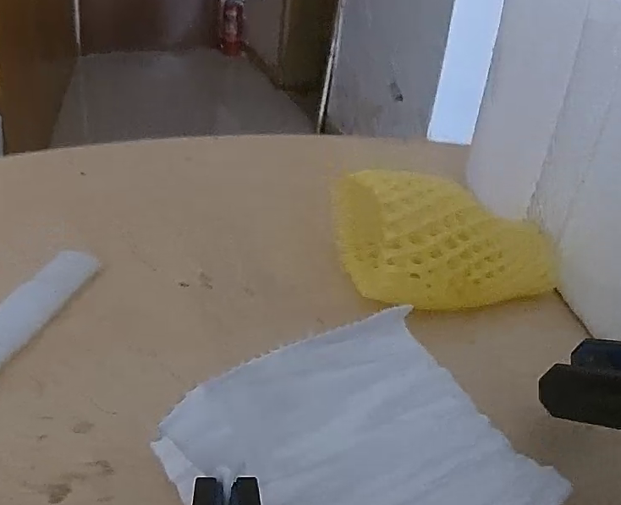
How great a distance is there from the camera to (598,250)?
0.765 ft

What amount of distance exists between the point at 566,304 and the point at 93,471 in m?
0.244

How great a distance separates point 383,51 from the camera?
179.3 centimetres

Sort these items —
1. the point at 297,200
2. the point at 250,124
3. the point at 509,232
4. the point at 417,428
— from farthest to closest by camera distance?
the point at 250,124, the point at 297,200, the point at 509,232, the point at 417,428

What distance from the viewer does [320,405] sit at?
0.160 metres

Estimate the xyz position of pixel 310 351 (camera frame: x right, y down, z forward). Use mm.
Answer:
(0, 32, 168)

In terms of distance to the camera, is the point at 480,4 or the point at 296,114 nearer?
the point at 480,4

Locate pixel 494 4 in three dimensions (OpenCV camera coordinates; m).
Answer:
(0.574, -0.768, 1.389)

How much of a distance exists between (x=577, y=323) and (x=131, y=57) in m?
3.653

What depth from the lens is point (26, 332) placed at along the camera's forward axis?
0.182 m

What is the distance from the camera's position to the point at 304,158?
1.162 feet

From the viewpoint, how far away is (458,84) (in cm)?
152.4

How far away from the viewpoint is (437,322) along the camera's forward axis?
228 millimetres

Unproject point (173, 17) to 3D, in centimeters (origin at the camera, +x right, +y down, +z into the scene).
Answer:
(-90.1, -175.3, 343.9)

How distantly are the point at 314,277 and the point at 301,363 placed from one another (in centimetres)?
8.2

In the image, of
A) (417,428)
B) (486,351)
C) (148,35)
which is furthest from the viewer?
(148,35)

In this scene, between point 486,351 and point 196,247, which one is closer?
point 486,351

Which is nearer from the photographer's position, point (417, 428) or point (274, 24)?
point (417, 428)

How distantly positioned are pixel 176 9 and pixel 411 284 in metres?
3.791

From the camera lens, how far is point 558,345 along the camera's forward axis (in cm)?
23.2

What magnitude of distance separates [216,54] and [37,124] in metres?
2.046

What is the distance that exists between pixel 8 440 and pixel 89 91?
9.577 feet

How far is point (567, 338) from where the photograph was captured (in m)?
0.236
